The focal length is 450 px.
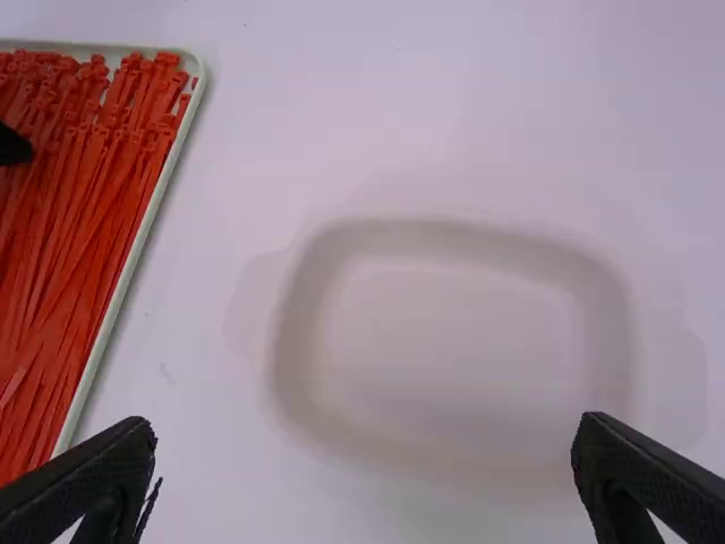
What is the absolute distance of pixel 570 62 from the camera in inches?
12.35

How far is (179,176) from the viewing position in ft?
1.085

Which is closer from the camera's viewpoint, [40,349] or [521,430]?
[521,430]

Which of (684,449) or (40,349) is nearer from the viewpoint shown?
(684,449)

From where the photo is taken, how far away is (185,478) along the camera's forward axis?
25.9 cm

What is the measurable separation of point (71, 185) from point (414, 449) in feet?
0.999

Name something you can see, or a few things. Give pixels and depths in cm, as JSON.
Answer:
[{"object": "white bowl", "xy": [453, 330], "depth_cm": 26.2}]

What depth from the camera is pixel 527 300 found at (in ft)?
0.855

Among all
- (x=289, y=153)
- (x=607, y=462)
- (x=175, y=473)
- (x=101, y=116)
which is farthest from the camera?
(x=101, y=116)

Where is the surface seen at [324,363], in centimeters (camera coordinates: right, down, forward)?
(-2.4, 5.1, 26.7)

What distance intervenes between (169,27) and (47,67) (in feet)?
0.358

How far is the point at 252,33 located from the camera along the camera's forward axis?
0.369 metres

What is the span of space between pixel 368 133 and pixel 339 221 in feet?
0.314

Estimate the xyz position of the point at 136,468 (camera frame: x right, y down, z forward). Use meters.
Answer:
(-0.046, 0.038, 0.088)

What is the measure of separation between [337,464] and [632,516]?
0.190 metres

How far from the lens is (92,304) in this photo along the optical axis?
0.969 ft

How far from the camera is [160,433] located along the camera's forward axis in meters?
0.270

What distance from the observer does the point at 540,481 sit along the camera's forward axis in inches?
8.97
